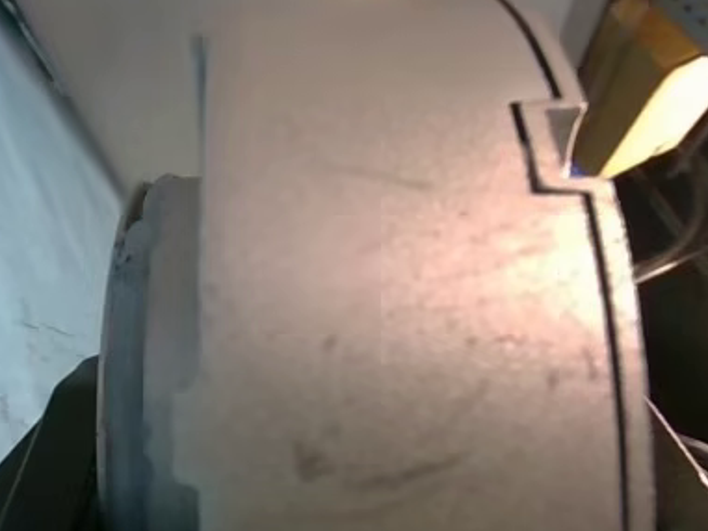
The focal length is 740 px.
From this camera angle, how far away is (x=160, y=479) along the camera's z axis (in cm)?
6.3

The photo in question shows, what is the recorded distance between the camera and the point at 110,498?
6.3 cm

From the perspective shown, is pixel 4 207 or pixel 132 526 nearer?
pixel 132 526

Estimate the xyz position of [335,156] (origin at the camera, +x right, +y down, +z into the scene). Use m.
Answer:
(-0.002, -0.009, 0.064)

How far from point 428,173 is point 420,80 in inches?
0.42

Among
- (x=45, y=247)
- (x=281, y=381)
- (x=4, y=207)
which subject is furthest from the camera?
(x=45, y=247)

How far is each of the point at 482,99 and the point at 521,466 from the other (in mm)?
33

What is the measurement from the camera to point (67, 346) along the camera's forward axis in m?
0.310

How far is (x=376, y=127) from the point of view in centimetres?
6.6

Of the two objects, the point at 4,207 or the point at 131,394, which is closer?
the point at 131,394

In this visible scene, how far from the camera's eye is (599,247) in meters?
0.064

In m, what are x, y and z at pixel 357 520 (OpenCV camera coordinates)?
(0.000, 0.020, 0.056)

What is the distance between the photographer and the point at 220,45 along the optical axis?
0.231ft

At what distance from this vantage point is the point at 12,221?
1.058 ft

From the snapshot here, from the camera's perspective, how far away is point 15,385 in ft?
0.728

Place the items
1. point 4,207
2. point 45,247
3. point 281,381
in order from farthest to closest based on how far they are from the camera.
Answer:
point 45,247 > point 4,207 > point 281,381

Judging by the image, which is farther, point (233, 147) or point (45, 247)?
point (45, 247)

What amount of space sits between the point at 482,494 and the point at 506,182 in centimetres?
2.6

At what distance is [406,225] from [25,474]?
43 mm

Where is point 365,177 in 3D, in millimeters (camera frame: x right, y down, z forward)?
(1, -7, 64)

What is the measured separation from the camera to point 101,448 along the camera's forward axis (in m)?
0.064

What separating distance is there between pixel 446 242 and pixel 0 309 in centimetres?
22.7
